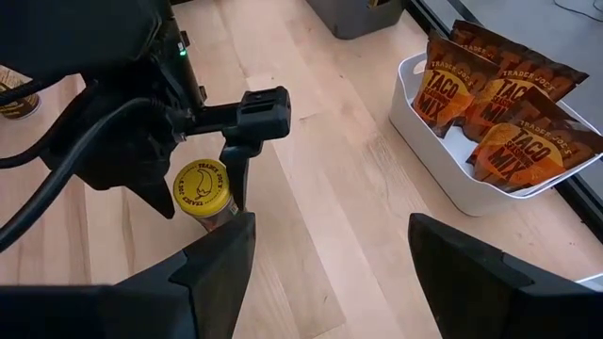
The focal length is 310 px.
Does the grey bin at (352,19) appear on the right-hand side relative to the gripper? yep
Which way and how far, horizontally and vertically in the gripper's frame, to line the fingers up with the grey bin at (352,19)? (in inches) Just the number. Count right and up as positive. [2.5, 4.2]
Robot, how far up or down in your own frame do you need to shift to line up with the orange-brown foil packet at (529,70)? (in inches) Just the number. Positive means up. 1.7
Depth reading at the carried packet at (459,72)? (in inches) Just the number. 12.4
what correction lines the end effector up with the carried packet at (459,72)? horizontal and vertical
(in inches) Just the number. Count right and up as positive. [6.0, 1.6]
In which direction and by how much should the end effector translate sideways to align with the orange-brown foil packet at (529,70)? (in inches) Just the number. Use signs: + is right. 8.6
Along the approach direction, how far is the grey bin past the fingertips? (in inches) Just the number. 16.0
